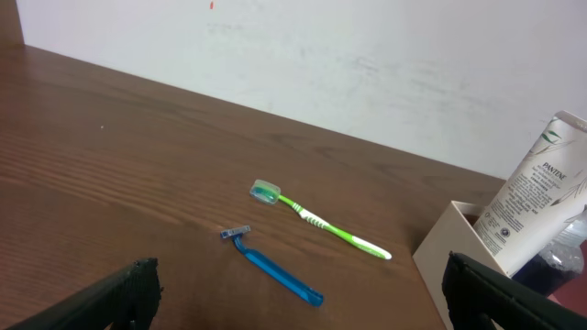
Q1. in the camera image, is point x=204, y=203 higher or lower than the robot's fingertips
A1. Higher.

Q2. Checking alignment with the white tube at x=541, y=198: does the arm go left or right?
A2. Right.

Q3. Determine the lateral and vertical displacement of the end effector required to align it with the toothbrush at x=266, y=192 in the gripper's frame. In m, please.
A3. Left by 0.036 m, down by 0.123 m.

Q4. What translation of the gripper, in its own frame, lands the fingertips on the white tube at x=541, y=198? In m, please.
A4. Right by 0.198 m, down by 0.055 m, forward by 0.130 m.

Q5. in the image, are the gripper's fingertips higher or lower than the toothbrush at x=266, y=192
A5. Lower.

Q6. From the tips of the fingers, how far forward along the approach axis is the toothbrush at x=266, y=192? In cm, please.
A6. 25.2 cm.

